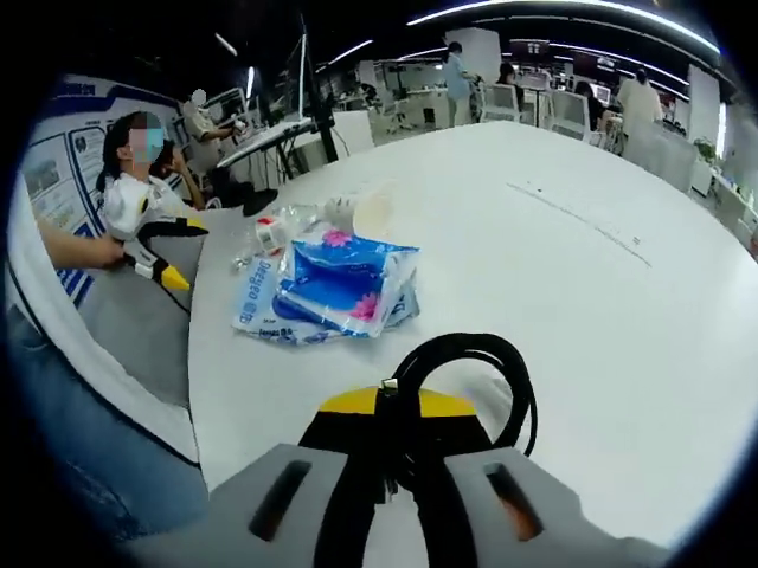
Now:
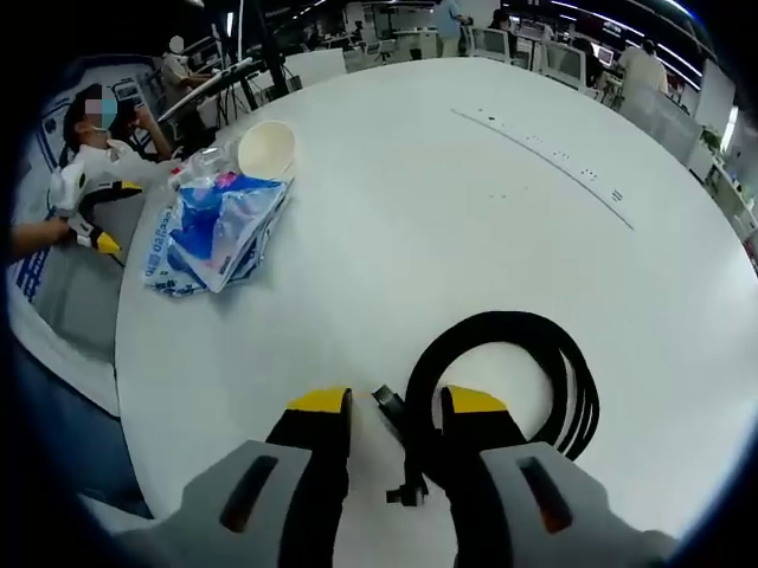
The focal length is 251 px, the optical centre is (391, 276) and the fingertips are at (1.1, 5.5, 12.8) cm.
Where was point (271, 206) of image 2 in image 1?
[412, 267]
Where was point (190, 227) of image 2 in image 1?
[303, 280]
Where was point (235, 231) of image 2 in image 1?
[390, 285]
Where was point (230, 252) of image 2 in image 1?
[388, 304]
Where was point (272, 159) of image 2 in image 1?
[375, 224]
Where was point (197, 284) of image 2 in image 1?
[337, 332]
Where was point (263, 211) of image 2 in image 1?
[407, 271]
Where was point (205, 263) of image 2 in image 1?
[349, 313]
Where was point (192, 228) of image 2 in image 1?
[309, 281]
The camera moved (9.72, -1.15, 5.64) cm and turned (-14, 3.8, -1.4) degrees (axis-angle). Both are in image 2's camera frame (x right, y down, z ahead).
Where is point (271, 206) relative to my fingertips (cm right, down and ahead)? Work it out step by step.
Same point in image 1: (412, 267)
Lens distortion: too large to triangulate
Depth ≈ 17.2 cm
Right of the camera ≈ -9.2 cm
Down from the camera ≈ -5.4 cm
Offset = (right, down, depth) − fingertips = (-9.2, -5.4, 17.2) − (1.1, 5.5, 12.8) = (-10.3, -10.9, 4.4) cm
If I closed now, would that point be between the fingertips? no
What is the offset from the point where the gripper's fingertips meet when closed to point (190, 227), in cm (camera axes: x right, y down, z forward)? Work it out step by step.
Same point in image 1: (303, 280)
Lens distortion: too large to triangulate
Depth ≈ 18.5 cm
Right of the camera ≈ -20.0 cm
Down from the camera ≈ -4.9 cm
Offset = (right, down, depth) − fingertips = (-20.0, -4.9, 18.5) − (1.1, 5.5, 12.8) = (-21.1, -10.4, 5.7) cm
If I closed now, would that point be between the fingertips? no
